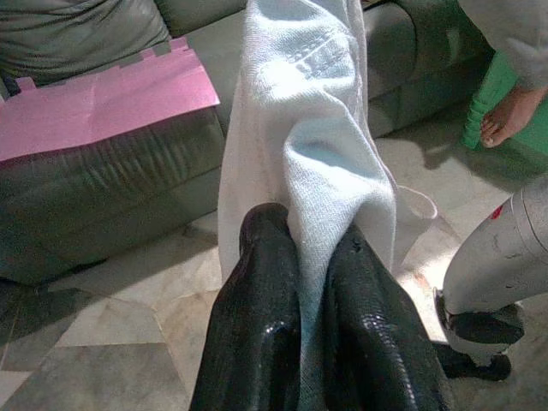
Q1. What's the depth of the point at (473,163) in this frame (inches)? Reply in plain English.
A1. In camera coordinates, the point at (473,163) has a depth of 38.4 inches.

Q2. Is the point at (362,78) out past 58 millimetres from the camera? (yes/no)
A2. yes

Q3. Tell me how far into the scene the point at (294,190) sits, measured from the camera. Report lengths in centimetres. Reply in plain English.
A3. Seen from the camera, the point at (294,190) lies at a depth of 7.4 centimetres.

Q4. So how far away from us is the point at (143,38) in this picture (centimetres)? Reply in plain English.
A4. The range from the camera to the point at (143,38) is 102.2 centimetres.

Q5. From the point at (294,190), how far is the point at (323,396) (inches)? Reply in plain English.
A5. distance from the point at (294,190) to the point at (323,396) is roughly 1.6 inches

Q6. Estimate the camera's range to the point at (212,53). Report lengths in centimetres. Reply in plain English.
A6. Looking through the camera, the point at (212,53) is about 87.1 centimetres away.

